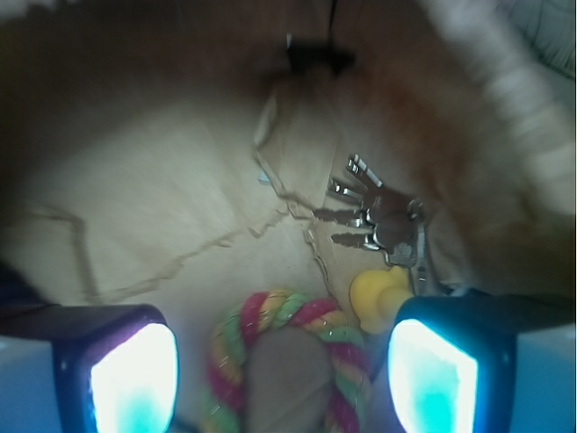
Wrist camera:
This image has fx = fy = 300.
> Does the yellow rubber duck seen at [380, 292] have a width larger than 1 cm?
yep
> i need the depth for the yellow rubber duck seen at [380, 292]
5.8 in
